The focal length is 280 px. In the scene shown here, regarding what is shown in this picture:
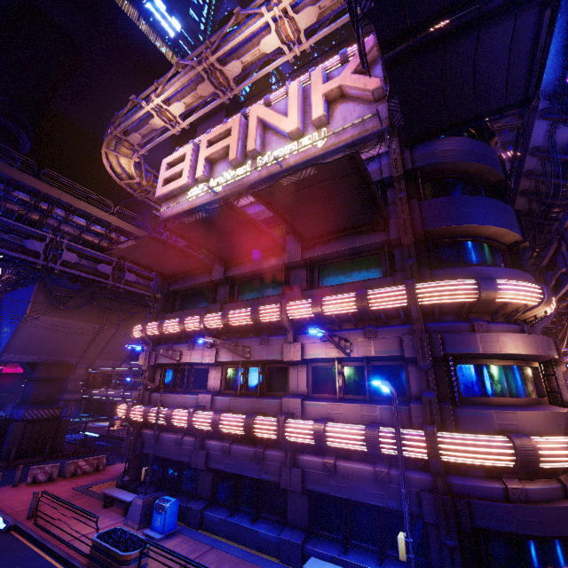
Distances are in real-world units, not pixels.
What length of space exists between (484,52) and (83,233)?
27.5 metres

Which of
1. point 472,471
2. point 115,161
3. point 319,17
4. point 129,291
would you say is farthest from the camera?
point 129,291

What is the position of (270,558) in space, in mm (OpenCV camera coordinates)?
(-501, 9997, 10336)

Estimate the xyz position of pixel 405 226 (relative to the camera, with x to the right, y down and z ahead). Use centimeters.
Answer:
(479, -226, 1123)

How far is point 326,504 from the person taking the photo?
1065cm

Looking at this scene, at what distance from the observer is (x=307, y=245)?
13.5m

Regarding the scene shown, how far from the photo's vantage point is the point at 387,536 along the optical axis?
30.9ft

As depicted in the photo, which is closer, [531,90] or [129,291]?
[531,90]

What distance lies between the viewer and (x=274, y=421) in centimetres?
1112

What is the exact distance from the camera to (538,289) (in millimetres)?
9555

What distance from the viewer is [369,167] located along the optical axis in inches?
521

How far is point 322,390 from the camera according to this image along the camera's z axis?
1202 centimetres

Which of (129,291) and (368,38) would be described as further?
(129,291)

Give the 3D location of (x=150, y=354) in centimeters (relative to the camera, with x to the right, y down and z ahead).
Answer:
(-817, 432, 1738)

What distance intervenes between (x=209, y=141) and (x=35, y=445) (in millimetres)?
28169

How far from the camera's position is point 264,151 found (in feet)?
52.5

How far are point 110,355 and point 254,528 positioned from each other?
2482 centimetres

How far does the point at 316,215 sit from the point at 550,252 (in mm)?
13374

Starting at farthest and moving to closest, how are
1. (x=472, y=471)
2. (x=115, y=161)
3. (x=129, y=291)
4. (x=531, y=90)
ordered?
(x=129, y=291) → (x=115, y=161) → (x=531, y=90) → (x=472, y=471)

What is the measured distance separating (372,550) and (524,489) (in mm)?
5076

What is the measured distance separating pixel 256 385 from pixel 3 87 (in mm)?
74620

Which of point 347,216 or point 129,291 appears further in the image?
point 129,291

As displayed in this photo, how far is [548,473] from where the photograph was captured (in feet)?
25.7
